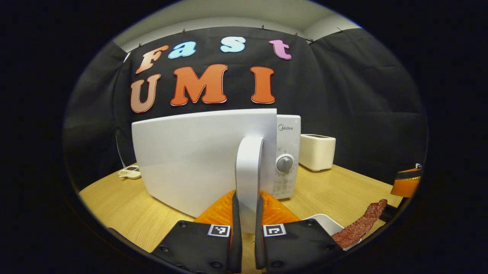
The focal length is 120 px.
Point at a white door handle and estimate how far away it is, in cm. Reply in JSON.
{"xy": [248, 179], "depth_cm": 10.5}
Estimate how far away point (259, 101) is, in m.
0.723
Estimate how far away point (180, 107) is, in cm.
67.4
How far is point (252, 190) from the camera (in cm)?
10.6
